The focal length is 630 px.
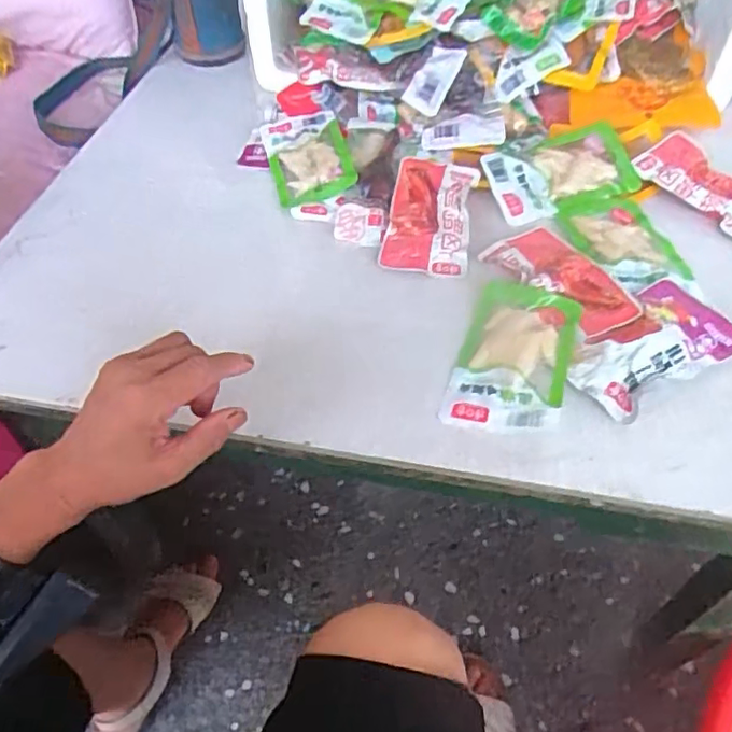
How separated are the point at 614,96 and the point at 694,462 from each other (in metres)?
0.399

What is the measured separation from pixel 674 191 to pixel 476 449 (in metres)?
0.346

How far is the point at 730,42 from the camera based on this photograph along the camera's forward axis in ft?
2.042

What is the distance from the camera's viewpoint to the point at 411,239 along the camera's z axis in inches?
22.31

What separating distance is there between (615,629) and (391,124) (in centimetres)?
66.4

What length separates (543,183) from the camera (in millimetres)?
600

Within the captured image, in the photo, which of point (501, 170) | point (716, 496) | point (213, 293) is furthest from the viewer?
point (501, 170)

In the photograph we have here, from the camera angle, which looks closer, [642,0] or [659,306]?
[659,306]

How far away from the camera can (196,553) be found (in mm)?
871

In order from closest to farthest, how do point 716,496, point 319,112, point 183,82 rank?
point 716,496 < point 319,112 < point 183,82

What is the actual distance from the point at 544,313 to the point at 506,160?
0.621 feet

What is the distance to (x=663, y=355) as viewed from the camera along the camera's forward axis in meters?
0.470

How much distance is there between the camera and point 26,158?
77.0 cm

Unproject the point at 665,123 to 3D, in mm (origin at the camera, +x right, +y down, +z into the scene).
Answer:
(300, -243, 634)

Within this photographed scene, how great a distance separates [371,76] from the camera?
672mm

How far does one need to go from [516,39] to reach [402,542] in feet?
2.112

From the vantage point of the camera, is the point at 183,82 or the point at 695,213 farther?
the point at 183,82

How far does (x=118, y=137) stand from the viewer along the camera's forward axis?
0.762m

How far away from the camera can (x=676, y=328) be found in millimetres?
483

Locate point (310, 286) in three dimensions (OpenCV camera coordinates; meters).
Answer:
(-0.049, -0.069, 0.547)

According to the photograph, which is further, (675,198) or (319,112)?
(319,112)

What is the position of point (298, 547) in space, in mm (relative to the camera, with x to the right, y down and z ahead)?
(-95, 253, 889)

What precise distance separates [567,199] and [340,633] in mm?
434
